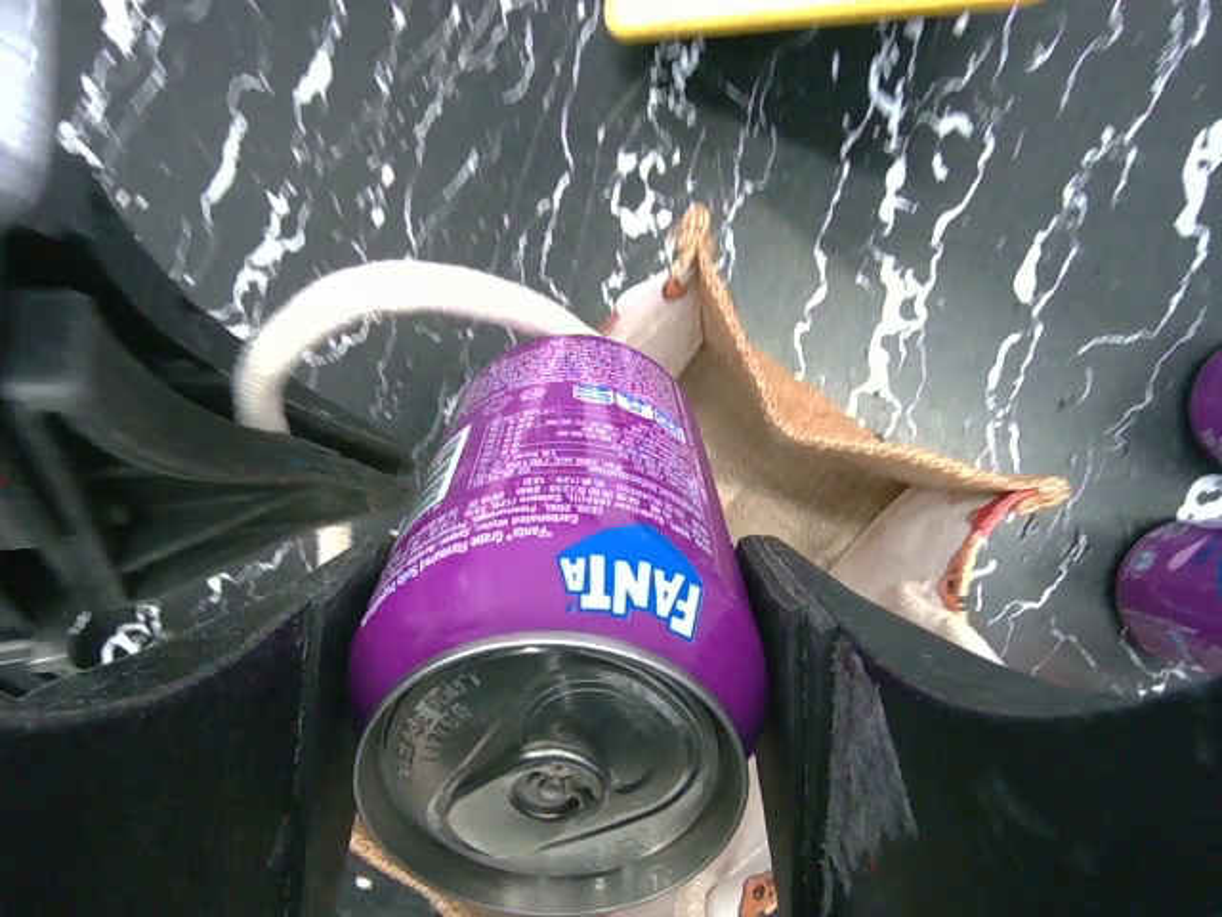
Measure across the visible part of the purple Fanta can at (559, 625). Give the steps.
Physical size ≈ 5.6 cm
Edges: (361, 625), (753, 625)
Apparent size = 753 − 361 = 392 px
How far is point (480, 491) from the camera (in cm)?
11.6
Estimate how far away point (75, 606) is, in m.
0.172
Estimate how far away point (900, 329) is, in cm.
34.6
